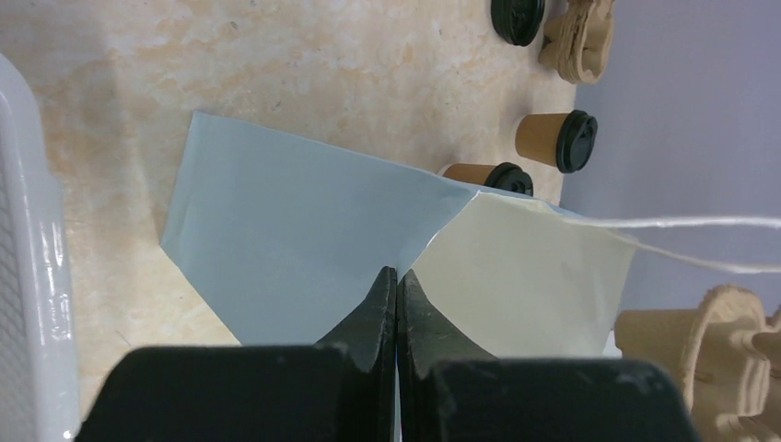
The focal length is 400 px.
### Should the jaws be shifted right to match up with the white plastic basket at (39, 368)? Reply YES or NO.
NO

### How far into the scene is the white plastic basket at (39, 368), counting from the camera? Measure in centimetres.
20

